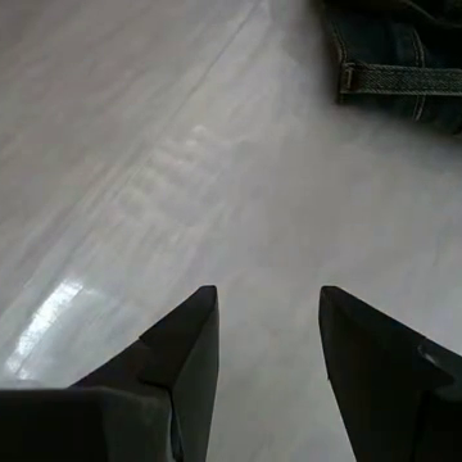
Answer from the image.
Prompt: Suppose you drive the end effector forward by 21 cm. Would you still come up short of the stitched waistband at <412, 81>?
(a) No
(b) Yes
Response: a

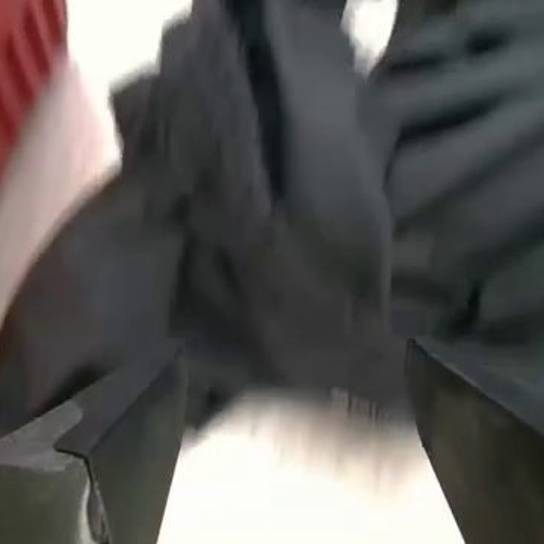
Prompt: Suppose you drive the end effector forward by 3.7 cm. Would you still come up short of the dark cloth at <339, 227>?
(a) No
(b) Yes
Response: b

